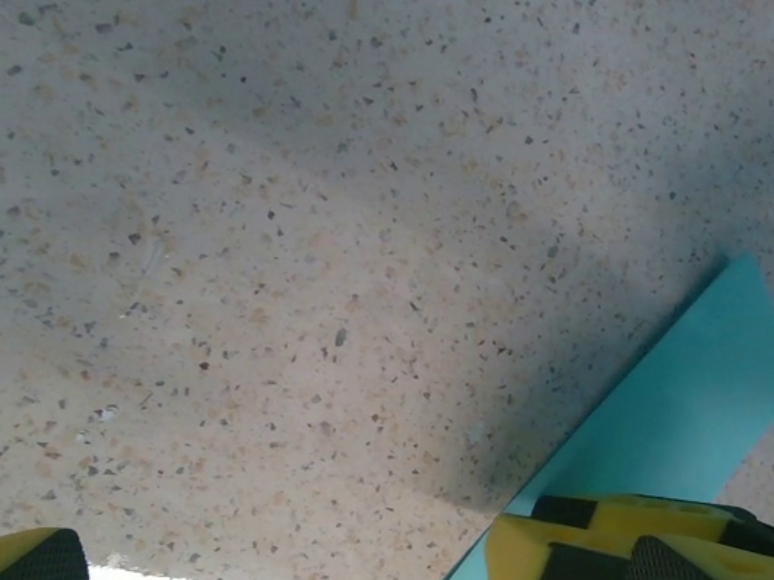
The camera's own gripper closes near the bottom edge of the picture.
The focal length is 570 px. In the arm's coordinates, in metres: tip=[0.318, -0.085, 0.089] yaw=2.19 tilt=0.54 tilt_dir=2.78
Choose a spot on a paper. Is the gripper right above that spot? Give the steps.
Paper: at (678, 417)
Spot straight below the gripper: (234, 423)
Offset right in the image ≈ 0.193 m
Offset up in the image ≈ -0.024 m
Image right, in the arm's axes = (cos(yaw), sin(yaw)) = (cos(2.19), sin(2.19)) = (-0.580, 0.814)
Image up, in the arm's axes = (-sin(yaw), cos(yaw)) = (-0.814, -0.580)
Move = offset right × image right + offset up × image up = 0.193 × (-0.580, 0.814) + (-0.024) × (-0.814, -0.580) = (-0.092, 0.171) m
Goal = tip + move = (0.318, -0.085) + (-0.092, 0.171) = (0.226, 0.086) m
Length of the move = √((-0.092)² + 0.171²) = 0.194 m
Lined up (within 0.02 m)? 0.194 ≥ 0.02, so no
